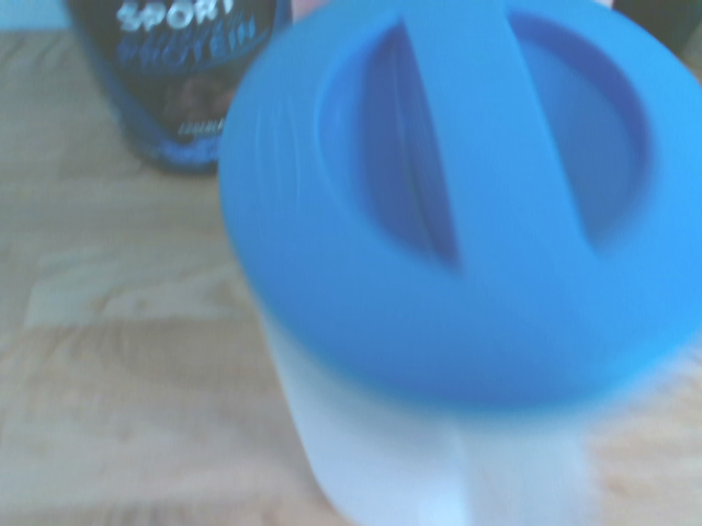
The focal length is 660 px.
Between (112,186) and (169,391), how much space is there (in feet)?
0.483

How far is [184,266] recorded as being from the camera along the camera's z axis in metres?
0.405

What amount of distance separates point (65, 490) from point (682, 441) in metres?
0.324

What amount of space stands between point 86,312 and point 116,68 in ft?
0.460

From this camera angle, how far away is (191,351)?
378mm

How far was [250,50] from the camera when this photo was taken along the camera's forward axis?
359mm

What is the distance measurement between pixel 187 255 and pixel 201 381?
8.2 cm

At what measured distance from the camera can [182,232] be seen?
0.417m

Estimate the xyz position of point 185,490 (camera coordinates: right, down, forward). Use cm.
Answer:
(-8.5, 11.9, 34.2)

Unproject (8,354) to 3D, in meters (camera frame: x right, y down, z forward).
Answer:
(-0.193, 0.055, 0.377)

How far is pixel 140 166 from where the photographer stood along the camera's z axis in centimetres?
44.1

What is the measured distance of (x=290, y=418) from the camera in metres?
0.361

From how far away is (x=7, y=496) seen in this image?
0.340 metres

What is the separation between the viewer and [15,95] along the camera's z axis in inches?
18.48

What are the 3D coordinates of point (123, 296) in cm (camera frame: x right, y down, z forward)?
(-13.5, 2.3, 39.4)

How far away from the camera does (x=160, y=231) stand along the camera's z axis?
1.367 ft

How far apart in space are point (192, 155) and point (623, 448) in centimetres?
29.7

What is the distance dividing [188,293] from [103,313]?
0.160 ft

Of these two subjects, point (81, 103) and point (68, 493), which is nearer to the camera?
point (68, 493)
